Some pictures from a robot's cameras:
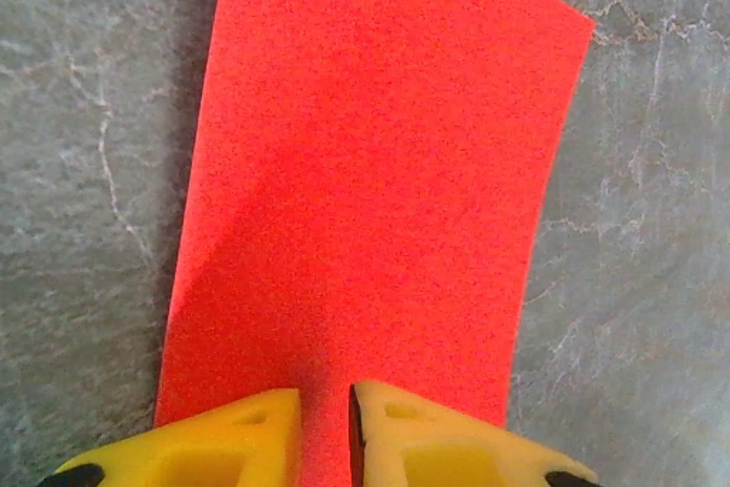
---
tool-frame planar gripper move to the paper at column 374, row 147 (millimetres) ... 9 to the right, then 40 up
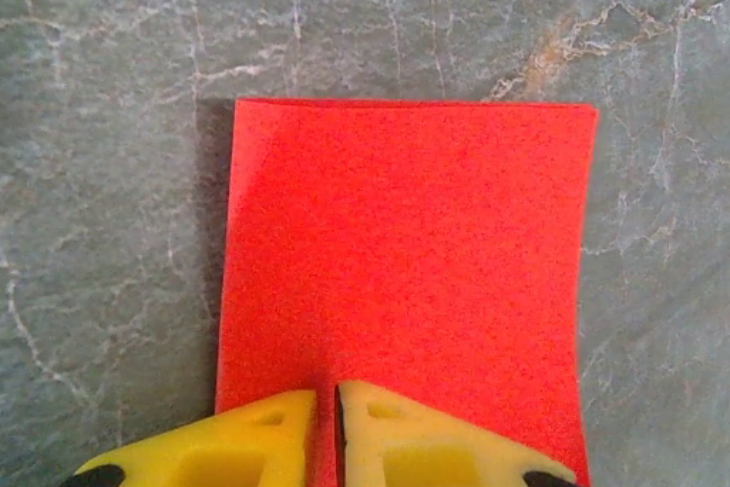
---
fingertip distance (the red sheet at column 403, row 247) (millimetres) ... 32
